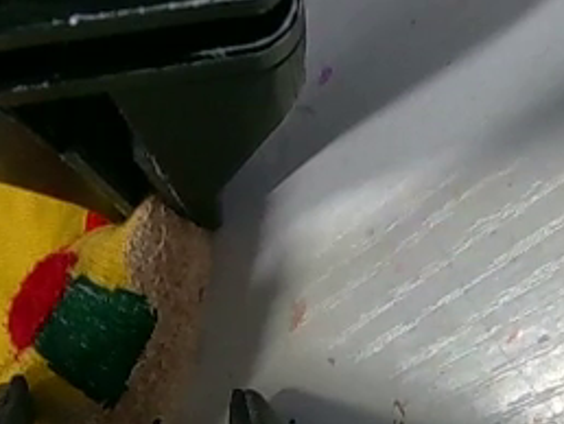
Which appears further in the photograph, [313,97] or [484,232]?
[313,97]

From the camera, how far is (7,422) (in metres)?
0.119

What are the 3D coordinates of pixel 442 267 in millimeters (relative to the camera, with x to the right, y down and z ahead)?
(24, 9, 135)

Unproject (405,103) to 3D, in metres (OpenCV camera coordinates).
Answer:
(0.019, -0.017, 0.144)

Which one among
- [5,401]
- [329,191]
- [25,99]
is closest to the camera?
[25,99]

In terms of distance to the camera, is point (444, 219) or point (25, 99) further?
point (444, 219)

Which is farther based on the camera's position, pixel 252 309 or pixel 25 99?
pixel 252 309

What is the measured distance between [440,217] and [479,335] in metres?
0.019

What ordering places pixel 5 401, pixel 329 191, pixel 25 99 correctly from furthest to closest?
pixel 329 191, pixel 5 401, pixel 25 99

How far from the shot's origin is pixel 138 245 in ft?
0.446

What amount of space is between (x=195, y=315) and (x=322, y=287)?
23 mm

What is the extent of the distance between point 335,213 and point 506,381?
41 millimetres

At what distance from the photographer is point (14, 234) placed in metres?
0.197

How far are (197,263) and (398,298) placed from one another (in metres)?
0.035

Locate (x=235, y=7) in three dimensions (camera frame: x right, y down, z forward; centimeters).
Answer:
(-0.4, -1.7, 7.4)

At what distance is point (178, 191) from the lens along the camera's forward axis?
5.08 inches

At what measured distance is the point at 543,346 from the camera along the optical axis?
12.3cm

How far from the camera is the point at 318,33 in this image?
0.517ft

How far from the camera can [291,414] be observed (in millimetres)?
150

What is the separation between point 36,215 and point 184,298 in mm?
61

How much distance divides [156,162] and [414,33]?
2.10 inches

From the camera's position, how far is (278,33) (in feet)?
0.266

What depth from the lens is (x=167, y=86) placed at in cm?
8.8
